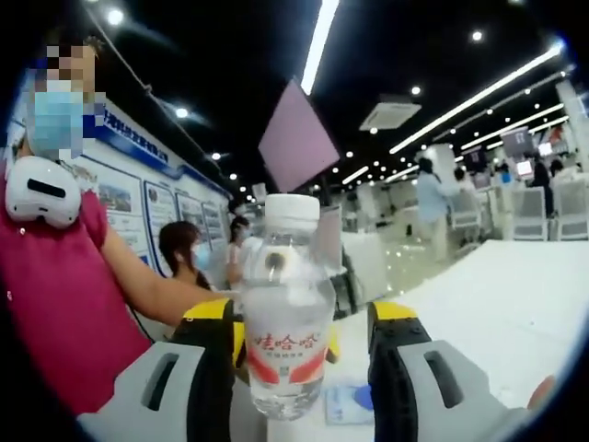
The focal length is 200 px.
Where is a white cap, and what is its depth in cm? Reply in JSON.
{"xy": [289, 211], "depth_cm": 12.0}
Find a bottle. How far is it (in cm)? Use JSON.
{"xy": [289, 294], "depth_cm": 10.2}
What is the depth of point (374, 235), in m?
2.031
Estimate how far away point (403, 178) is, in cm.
468.9
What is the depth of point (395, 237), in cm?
457.8
